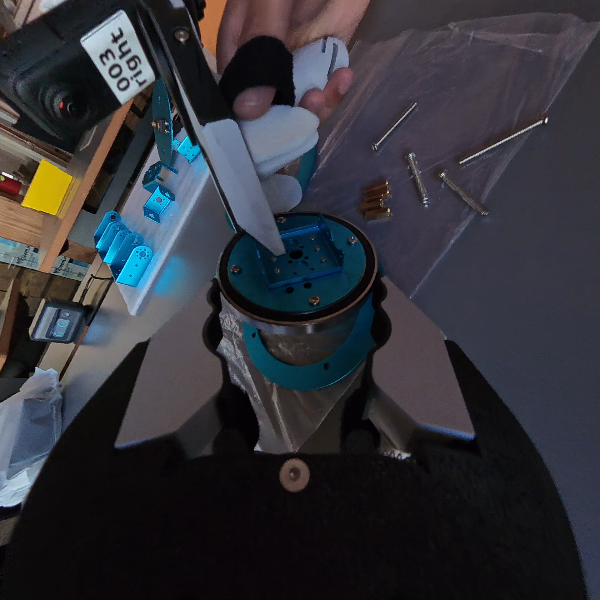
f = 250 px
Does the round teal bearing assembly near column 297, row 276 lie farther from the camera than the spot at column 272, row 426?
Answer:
No
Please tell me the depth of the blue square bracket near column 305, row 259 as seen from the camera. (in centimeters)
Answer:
Looks like 14.1 centimeters.
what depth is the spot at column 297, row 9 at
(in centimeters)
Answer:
About 13.3 centimeters.
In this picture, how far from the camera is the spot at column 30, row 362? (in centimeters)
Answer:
Around 127.3 centimeters.
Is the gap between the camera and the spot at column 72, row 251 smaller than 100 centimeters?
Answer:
No
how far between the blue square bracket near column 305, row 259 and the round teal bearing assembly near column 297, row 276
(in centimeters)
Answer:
approx 1.2 centimeters
